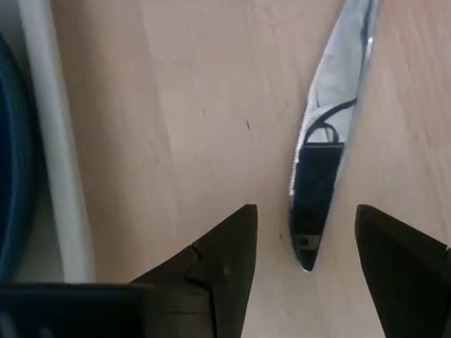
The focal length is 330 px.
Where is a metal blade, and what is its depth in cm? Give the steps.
Location: (340, 76)
Edges: (304, 115), (351, 127)
Size in pixels = √((351 − 304)² + (127 − 115)²) = 49 px
Physical size ≈ 1.9 cm
Distance from the camera = focal length × physical size / size in pixels = 330 × 1.9 / 49 = 12.8 cm
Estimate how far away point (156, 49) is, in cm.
13.8
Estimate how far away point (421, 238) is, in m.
0.078
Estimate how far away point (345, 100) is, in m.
0.127
